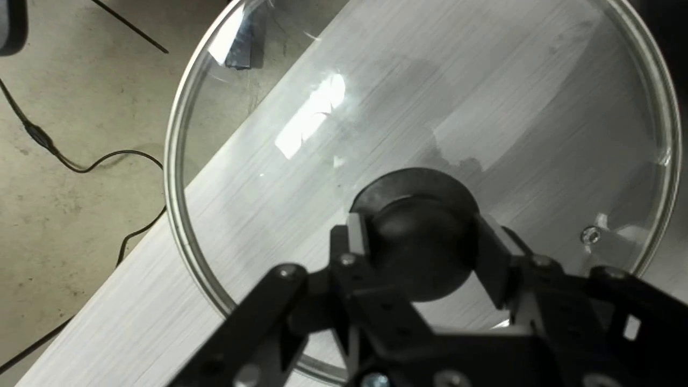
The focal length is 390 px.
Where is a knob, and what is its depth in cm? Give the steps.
Pixel: (422, 252)
Edge pixels: (402, 169), (444, 296)
Size in the image = √((444 - 402)² + (296 - 169)²) = 134 px
Physical size ≈ 5.4 cm
Distance = focal length × physical size / size in the image = 390 × 5.4 / 134 = 15.7 cm
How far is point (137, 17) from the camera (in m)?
1.122
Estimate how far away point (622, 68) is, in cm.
23.7
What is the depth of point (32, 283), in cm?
135.1
